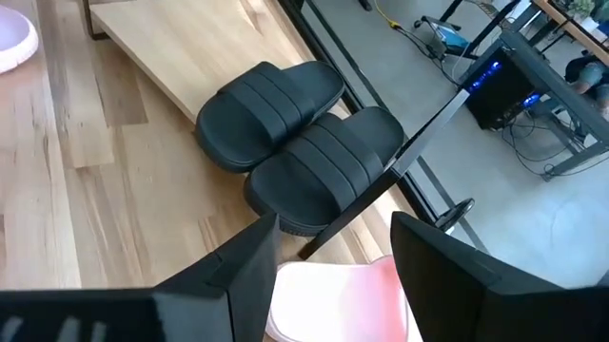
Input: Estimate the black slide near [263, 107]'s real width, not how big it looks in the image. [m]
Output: 0.088 meters
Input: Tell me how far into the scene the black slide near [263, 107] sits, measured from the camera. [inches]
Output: 12.9 inches
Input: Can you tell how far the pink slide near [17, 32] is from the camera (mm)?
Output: 334 millimeters
